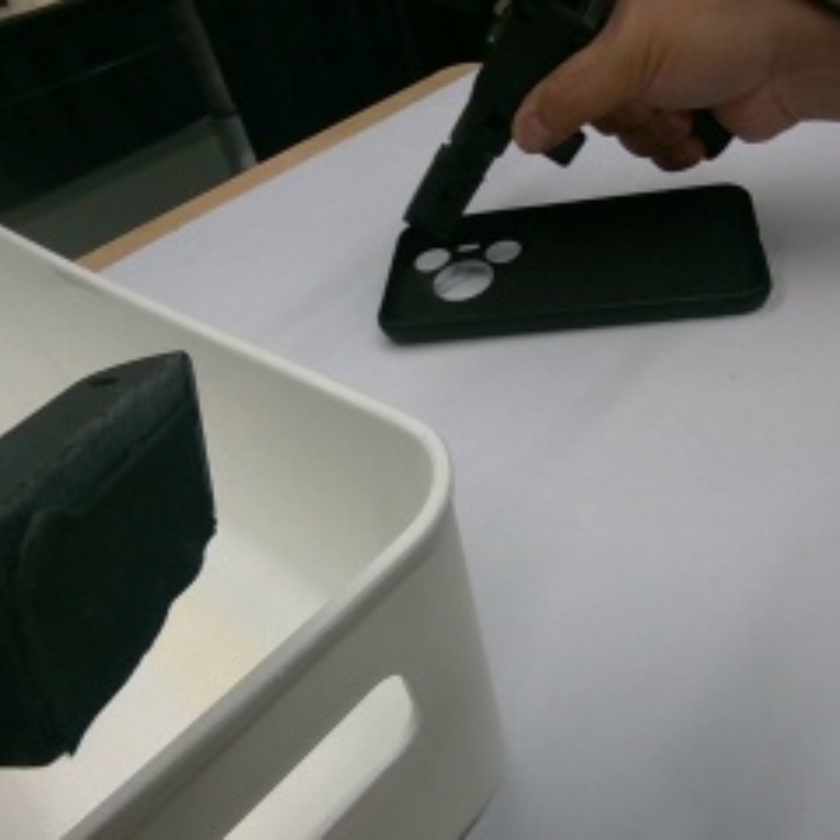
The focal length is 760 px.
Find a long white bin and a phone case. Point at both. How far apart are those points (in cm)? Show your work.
Long white bin: at (299, 722), depth ≈ 10.9 cm
Phone case: at (652, 253), depth ≈ 33.8 cm
Difference in the image plane ≈ 15.3 cm
Depth difference = 33.8 - 10.9 = 22.9 cm
Straight-line distance = √(difference in the image plane² + depth difference²) = √(15.3² + 22.9²) = 27.5 cm
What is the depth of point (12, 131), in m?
1.718
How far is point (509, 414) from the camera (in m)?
0.285
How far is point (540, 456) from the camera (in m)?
0.263
